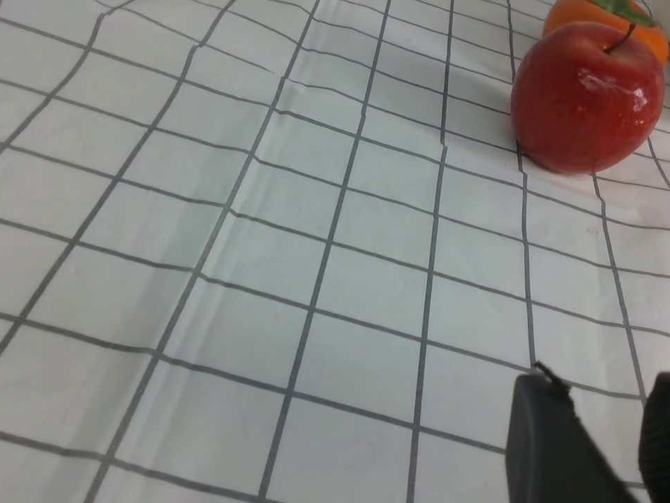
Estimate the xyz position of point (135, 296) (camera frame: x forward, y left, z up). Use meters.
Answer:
(0.229, 0.072, -0.016)

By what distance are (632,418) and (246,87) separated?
246mm

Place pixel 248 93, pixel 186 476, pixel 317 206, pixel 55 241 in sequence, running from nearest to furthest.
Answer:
pixel 186 476 → pixel 55 241 → pixel 317 206 → pixel 248 93

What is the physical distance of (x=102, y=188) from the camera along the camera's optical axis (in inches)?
10.35

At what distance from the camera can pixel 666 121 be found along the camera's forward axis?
44.9cm

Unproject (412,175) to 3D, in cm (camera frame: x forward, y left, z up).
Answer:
(32.7, -4.1, 4.0)

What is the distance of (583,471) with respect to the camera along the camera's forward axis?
0.08 m

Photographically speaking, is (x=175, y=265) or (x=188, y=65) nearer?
(x=175, y=265)

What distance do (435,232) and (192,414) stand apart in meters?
0.15

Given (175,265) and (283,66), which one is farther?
(283,66)

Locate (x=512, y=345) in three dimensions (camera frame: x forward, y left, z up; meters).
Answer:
(0.262, -0.075, -0.039)

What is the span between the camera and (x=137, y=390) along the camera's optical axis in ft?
0.67

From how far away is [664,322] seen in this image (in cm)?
29.8

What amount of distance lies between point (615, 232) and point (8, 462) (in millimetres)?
301

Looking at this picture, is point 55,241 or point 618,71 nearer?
point 55,241

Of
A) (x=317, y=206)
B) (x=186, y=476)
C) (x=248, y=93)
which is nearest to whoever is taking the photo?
(x=186, y=476)

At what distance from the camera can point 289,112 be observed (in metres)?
0.34

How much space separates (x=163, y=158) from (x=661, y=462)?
0.24 m

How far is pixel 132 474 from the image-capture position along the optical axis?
0.19 meters

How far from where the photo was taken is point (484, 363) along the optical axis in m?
0.25

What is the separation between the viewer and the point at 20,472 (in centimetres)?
17.8

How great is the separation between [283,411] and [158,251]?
82 mm
